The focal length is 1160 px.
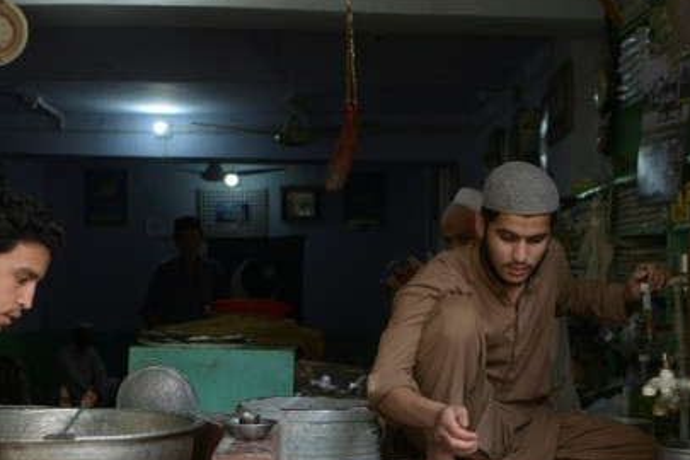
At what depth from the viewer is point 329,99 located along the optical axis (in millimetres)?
12502

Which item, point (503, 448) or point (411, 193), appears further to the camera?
point (411, 193)

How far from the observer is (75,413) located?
3.82m

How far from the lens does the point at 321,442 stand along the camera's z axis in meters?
3.89

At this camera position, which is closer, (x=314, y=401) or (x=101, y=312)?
(x=314, y=401)

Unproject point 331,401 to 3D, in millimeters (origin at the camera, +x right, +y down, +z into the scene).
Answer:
(-53, 664, 4457)

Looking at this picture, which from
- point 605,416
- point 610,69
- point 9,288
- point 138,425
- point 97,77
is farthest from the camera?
point 97,77

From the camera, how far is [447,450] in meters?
3.98

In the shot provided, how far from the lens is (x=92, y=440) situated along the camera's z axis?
316 centimetres

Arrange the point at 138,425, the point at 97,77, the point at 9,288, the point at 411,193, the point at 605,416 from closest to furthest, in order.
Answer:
1. the point at 9,288
2. the point at 138,425
3. the point at 605,416
4. the point at 97,77
5. the point at 411,193

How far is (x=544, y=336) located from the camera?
4.60 meters

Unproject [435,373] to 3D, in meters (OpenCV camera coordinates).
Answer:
(0.33, 0.53, 4.25)

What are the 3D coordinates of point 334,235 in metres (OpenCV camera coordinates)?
(-0.14, 0.09, 16.17)

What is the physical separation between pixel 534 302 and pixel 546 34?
3.54 meters

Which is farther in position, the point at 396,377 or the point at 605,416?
the point at 605,416

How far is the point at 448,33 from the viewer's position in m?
7.71

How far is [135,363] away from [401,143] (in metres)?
8.53

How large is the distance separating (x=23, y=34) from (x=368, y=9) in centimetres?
205

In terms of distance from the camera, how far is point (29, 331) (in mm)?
15315

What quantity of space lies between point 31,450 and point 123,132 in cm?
1121

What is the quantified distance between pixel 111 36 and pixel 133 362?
514cm

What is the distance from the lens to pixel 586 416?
4613 millimetres

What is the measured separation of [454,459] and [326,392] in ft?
7.01
